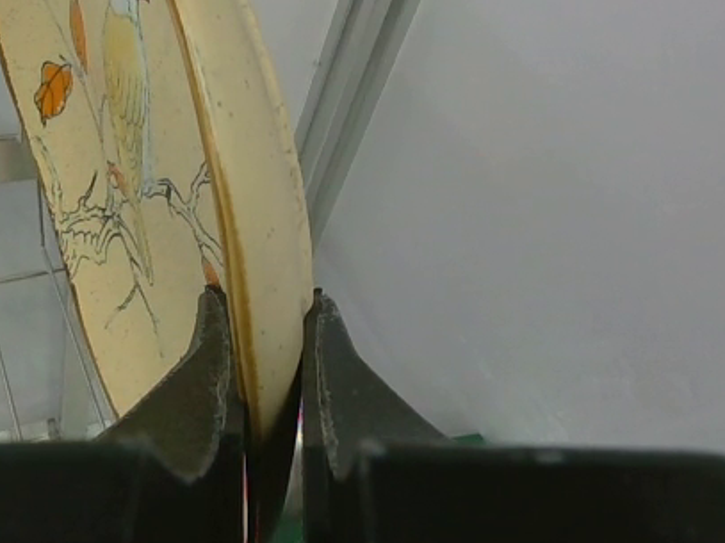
> What's farther from the viewpoint: the surface at 665,145 or the surface at 289,273?
surface at 665,145
> The surface at 184,312 closer than 0.4 metres to the lens? Reply YES or NO.
YES
> Distance of the surface at 332,194 from the lens, in m? Round it. Digits only.
0.46
> farther from camera: the surface at 448,84 or the surface at 676,155?
surface at 448,84
> Report the depth value at the surface at 424,244. (in m) Round it. Digits only.
0.40
> Estimate the distance that separates the surface at 676,155 and the surface at 184,312. (in m) Round it. Digits only.
0.20
